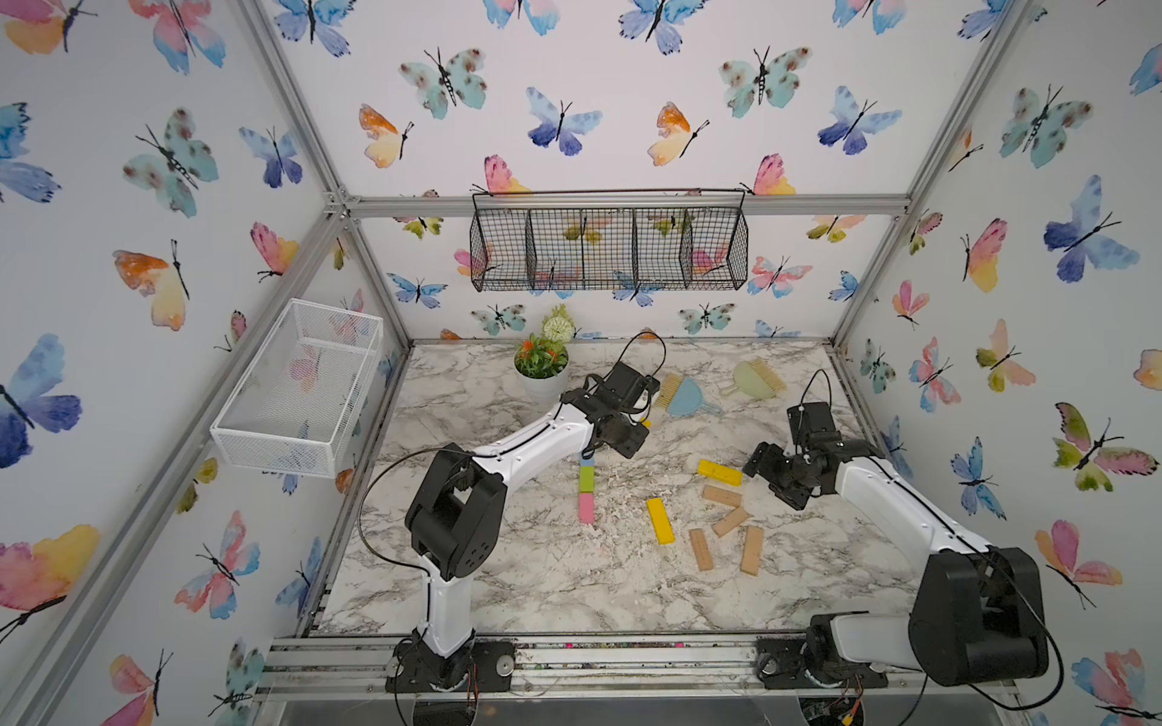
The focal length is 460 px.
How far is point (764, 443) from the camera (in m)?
0.830
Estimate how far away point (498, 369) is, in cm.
117.8
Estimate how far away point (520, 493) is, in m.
0.959
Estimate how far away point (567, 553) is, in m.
0.876
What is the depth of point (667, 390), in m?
1.123
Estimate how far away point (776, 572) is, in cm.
85.5
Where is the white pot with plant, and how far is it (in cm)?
(541, 359), 97.2 cm
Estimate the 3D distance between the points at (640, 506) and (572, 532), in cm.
14.9
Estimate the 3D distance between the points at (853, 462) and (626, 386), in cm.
32.7
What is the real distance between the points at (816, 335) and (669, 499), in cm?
67.0
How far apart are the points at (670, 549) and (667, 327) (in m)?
0.605
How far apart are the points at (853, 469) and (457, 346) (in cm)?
98.3
